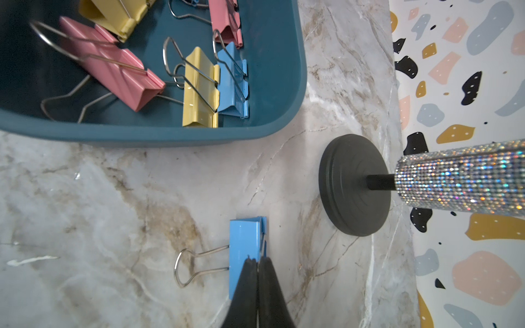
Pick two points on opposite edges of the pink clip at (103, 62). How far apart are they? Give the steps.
True span ≈ 2.3 cm
Endpoints: (92, 75), (117, 47)
Span in the image = sqrt((117 - 92)^2 + (75 - 47)^2) = 38 px
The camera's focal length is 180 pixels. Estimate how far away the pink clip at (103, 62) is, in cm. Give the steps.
Depth = focal length * true span / span in the image = 180 * 2.3 / 38 = 10.9 cm
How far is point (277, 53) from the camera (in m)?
0.14
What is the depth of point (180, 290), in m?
0.13
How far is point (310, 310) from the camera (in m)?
0.17
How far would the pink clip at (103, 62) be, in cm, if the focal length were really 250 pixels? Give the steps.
Depth = focal length * true span / span in the image = 250 * 2.3 / 38 = 15.1 cm
